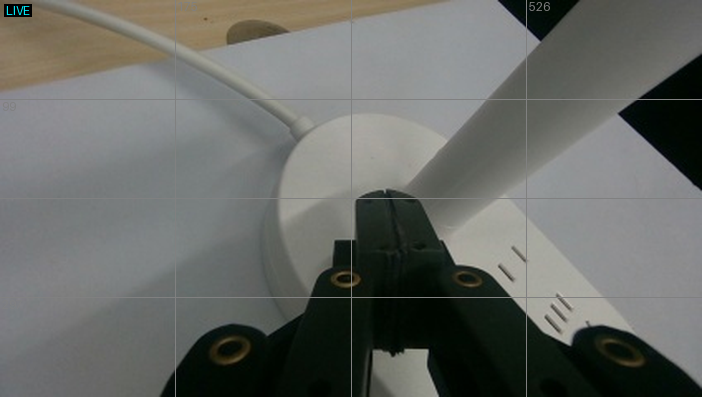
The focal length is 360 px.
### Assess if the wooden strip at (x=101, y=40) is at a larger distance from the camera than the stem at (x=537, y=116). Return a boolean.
true

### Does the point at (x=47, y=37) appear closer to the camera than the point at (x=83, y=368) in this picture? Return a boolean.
false

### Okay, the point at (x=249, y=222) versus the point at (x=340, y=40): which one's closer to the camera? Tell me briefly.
Going with the point at (x=249, y=222).

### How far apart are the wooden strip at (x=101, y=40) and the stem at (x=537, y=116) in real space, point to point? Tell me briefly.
8.1 inches or so.

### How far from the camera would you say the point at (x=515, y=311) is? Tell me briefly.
Somewhere near 2.4 inches.

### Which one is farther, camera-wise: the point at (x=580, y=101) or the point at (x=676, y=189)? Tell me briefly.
The point at (x=676, y=189), it's more distant.

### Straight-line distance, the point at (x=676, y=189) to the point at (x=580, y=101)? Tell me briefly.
12.0 inches

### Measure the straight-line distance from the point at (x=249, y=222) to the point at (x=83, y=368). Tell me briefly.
Looks like 2.6 inches.

